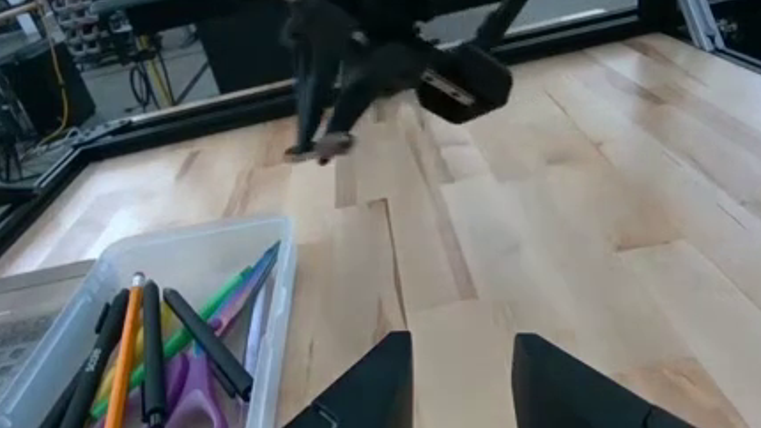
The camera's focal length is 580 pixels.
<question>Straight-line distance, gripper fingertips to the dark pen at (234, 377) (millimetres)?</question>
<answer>214 mm</answer>
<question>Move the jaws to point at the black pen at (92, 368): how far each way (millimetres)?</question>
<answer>Left by 188 mm, then down by 112 mm</answer>
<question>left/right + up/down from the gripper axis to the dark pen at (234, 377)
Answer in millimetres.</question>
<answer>Left by 101 mm, then down by 103 mm</answer>
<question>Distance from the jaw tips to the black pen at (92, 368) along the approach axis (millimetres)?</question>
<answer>180 mm</answer>
